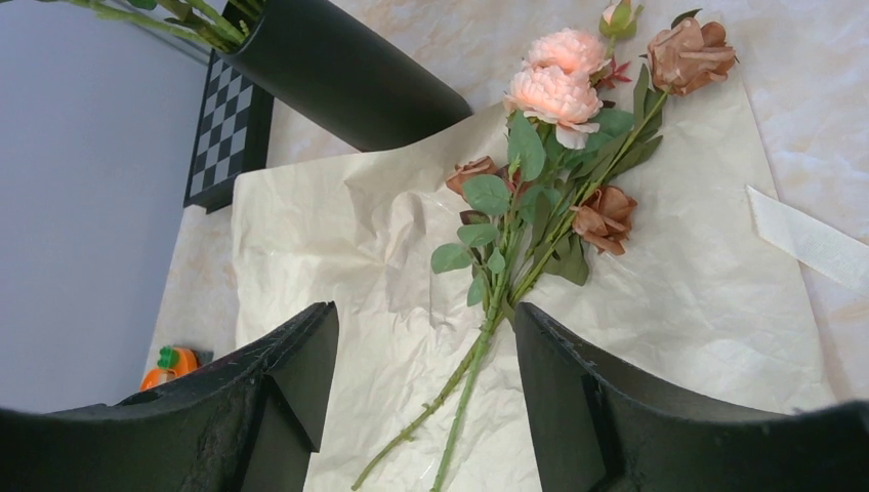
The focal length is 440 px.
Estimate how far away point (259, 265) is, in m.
0.51
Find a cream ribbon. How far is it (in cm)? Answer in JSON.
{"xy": [819, 245], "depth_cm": 25.0}
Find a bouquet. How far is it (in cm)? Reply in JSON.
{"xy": [547, 215], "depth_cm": 34.2}
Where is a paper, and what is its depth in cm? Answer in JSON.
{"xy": [692, 304], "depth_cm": 28.1}
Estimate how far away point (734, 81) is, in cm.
29.8
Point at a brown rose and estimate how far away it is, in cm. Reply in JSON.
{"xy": [692, 56], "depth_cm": 26.2}
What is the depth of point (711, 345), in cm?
26.9
